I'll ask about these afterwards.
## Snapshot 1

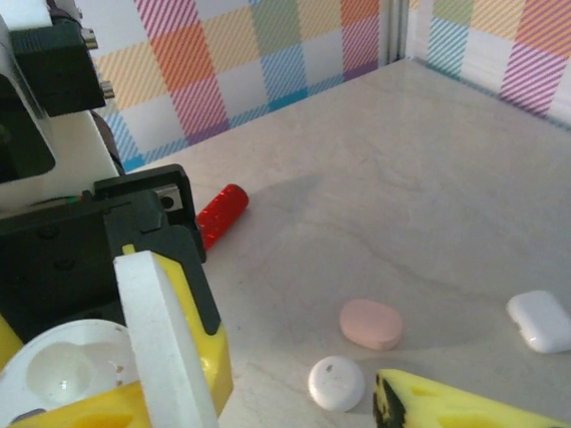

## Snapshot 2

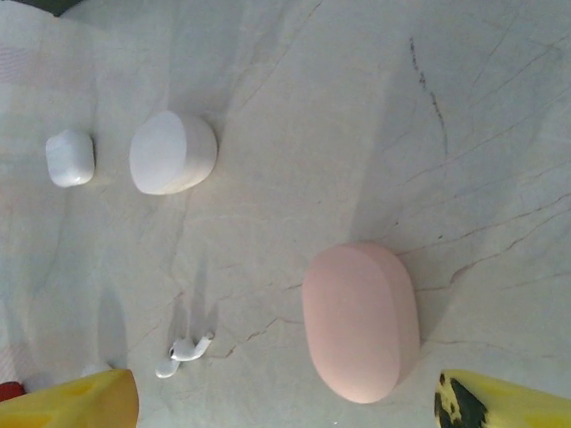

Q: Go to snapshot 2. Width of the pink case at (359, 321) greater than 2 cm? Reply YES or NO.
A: YES
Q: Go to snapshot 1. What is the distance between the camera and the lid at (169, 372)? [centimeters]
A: 7.0 cm
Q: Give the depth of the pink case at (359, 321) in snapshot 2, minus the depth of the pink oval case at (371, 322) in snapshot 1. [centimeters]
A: -23.0 cm
